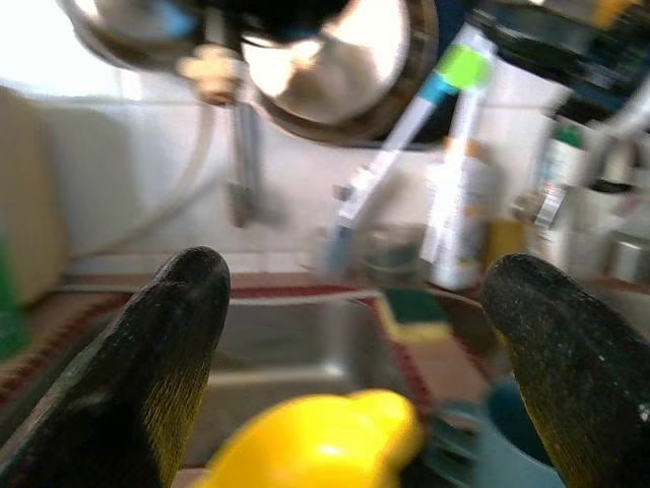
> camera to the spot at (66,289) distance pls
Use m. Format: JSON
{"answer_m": 0.592}
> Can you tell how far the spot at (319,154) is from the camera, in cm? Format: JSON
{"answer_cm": 63.9}
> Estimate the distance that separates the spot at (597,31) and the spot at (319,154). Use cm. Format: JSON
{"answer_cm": 43.4}
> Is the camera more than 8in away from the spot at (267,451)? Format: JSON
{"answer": true}
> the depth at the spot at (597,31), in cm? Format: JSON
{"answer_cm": 24.2}
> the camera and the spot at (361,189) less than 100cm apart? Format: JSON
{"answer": true}
